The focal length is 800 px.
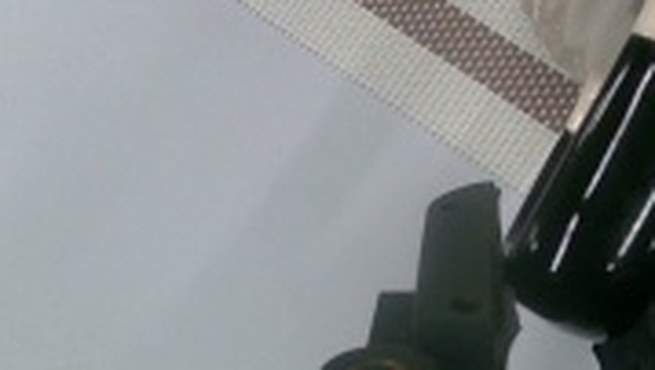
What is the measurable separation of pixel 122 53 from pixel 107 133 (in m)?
0.020

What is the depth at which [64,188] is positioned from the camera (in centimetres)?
20.1

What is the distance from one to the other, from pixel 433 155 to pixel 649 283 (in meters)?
0.109

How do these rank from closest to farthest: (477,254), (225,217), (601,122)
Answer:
(601,122) → (477,254) → (225,217)

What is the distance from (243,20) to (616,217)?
144 millimetres

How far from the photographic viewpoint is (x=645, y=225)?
0.062 m

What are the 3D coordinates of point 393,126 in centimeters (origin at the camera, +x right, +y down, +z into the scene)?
(1.5, -1.3, 17.7)

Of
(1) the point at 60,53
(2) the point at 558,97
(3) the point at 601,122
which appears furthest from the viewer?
(1) the point at 60,53

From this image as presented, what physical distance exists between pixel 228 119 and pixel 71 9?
5.2cm

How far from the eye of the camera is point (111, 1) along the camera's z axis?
206 millimetres

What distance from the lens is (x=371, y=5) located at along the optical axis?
0.184 metres

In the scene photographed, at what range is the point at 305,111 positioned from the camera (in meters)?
0.184

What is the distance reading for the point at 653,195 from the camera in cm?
6.2

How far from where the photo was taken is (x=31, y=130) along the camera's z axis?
0.678ft

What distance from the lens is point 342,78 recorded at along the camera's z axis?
7.20 inches

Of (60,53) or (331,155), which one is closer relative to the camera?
(331,155)

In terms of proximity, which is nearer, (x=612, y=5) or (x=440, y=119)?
(x=612, y=5)

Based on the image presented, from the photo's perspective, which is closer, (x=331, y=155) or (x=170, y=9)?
(x=331, y=155)

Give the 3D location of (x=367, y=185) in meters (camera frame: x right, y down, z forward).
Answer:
(0.009, 0.000, 0.176)

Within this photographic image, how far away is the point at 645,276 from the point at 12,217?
172 mm

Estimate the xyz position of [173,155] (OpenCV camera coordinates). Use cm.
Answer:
(-3.4, -0.7, 19.3)

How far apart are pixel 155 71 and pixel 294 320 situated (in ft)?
0.226

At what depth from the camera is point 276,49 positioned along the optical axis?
190 mm
